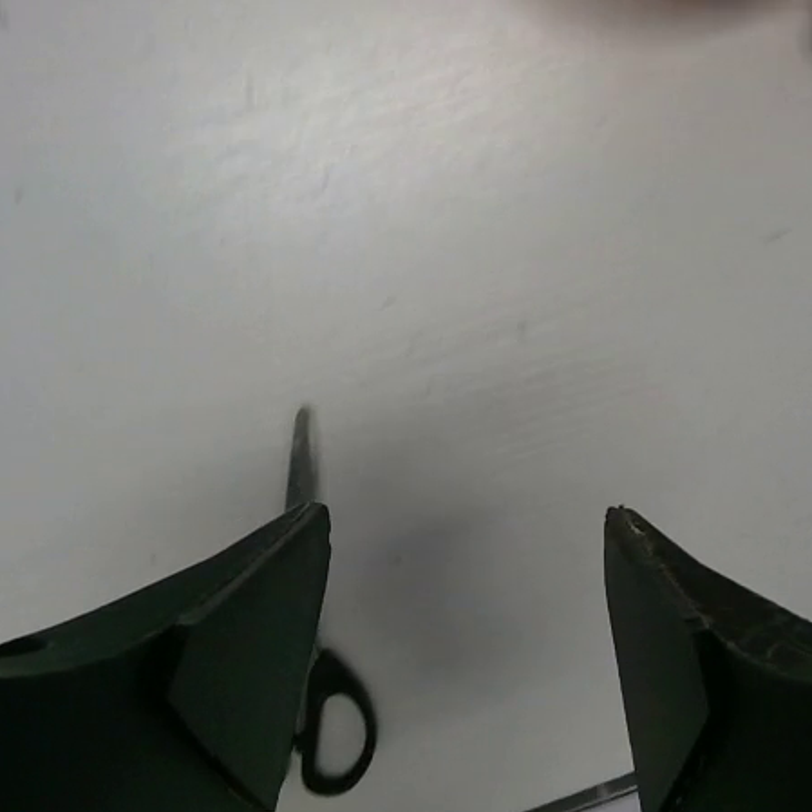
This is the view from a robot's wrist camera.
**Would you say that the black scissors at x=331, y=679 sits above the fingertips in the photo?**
no

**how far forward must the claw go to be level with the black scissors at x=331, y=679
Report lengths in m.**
0.022 m

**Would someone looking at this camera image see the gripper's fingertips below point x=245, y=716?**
no

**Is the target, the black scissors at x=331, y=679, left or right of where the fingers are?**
left

